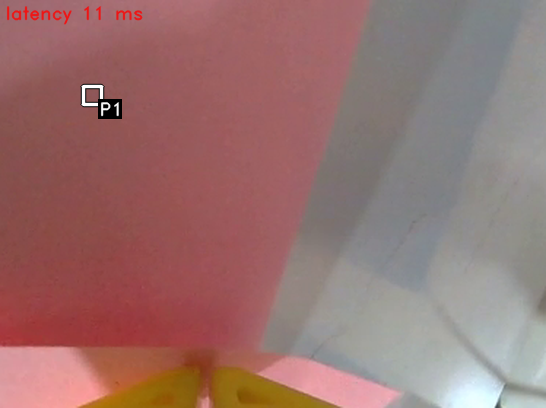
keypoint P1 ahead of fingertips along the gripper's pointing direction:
10 millimeters
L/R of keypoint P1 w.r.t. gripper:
left
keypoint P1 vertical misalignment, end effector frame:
48 millimeters up
